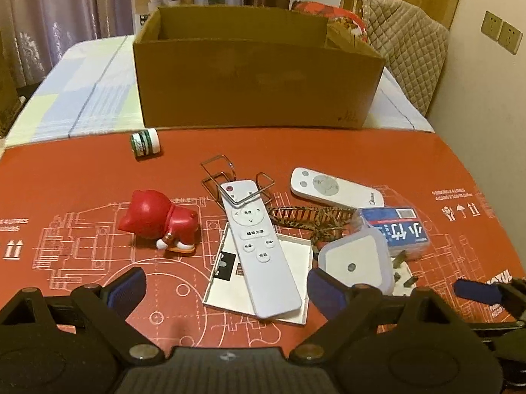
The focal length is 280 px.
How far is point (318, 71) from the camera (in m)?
0.32
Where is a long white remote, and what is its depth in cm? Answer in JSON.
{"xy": [257, 249], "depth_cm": 24.1}
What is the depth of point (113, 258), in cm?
24.7
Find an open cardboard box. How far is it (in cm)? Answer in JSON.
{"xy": [257, 83], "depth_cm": 33.0}
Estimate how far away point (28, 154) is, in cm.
33.5
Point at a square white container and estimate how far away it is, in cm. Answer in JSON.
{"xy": [356, 261], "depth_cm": 20.9}
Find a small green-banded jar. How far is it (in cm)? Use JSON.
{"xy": [146, 144], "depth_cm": 32.3}
